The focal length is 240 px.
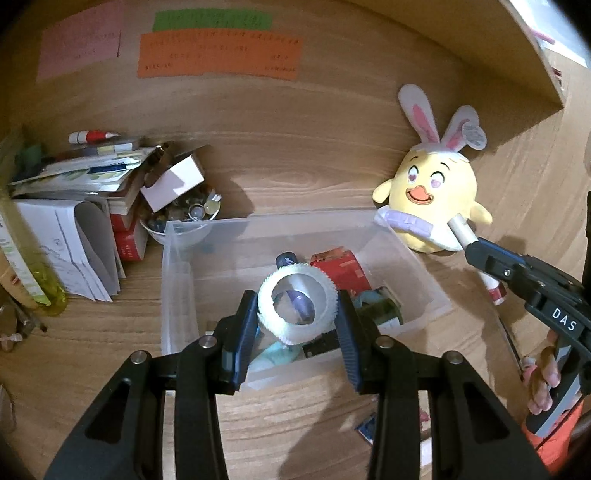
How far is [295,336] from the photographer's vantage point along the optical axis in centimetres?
10.1

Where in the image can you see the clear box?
(169, 281)

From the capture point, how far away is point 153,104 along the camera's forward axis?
0.23 metres

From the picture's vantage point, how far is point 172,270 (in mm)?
190

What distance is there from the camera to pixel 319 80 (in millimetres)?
271

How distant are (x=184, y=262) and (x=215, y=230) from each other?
0.186 ft

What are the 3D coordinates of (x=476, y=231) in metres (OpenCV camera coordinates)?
(0.327, -0.015, 0.341)

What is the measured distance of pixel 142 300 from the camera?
0.22 m

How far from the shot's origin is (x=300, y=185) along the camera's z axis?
1.244 ft

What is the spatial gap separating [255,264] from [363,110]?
276 millimetres

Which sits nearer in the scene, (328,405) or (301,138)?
(328,405)

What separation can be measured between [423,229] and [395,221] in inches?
1.91

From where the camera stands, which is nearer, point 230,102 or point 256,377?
point 256,377

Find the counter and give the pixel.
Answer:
[84,335]

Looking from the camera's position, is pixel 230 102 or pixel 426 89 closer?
pixel 230 102

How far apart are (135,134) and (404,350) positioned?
35.0 cm

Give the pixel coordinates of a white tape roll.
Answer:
(295, 306)

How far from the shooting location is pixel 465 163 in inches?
11.41

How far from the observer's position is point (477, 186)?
0.33 metres

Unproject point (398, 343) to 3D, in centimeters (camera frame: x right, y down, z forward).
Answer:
(3.7, 3.8, 7.5)
